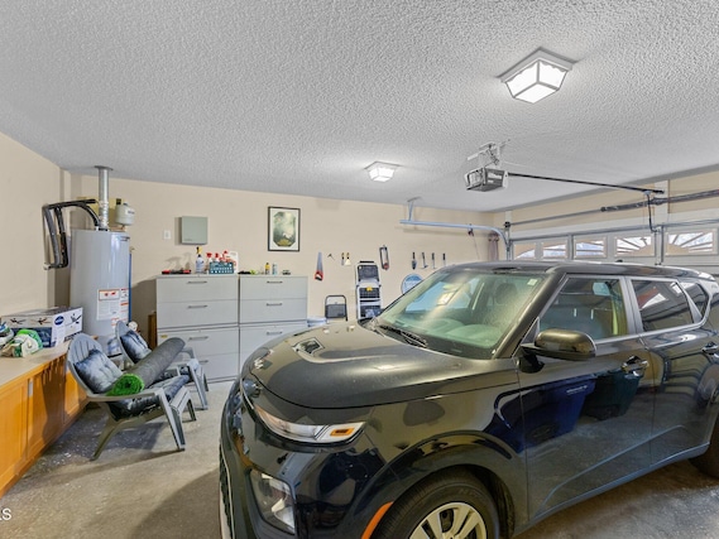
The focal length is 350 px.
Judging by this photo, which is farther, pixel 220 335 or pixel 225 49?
pixel 220 335

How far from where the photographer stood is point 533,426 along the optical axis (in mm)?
1423

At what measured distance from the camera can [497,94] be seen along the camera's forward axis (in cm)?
224

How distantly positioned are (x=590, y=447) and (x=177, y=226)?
499 centimetres

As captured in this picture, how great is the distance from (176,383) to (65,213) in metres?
2.62

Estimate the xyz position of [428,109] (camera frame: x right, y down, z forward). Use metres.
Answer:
(0.51, -1.16, 2.49)

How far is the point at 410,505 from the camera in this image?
1.20 metres

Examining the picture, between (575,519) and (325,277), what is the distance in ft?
14.3

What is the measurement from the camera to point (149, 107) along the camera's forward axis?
101 inches

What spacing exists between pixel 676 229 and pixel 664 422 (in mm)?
3518

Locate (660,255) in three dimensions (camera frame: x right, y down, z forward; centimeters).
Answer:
(384, -18, 424)

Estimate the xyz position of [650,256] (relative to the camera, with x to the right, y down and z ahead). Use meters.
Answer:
(3.86, -0.17, 4.42)

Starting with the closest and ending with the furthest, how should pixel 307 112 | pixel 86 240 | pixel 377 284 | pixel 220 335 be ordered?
1. pixel 307 112
2. pixel 86 240
3. pixel 220 335
4. pixel 377 284

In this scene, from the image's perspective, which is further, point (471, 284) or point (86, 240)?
point (86, 240)

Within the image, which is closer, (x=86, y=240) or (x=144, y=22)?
(x=144, y=22)

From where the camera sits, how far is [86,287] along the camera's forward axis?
3698mm

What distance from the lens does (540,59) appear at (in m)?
1.81

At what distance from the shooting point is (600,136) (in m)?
2.93

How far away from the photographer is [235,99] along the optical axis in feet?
7.92

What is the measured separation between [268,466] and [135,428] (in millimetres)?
2604

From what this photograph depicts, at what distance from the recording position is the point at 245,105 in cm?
250

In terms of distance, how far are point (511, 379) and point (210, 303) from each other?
3876 millimetres

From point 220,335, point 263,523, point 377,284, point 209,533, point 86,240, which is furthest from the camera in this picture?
point 377,284
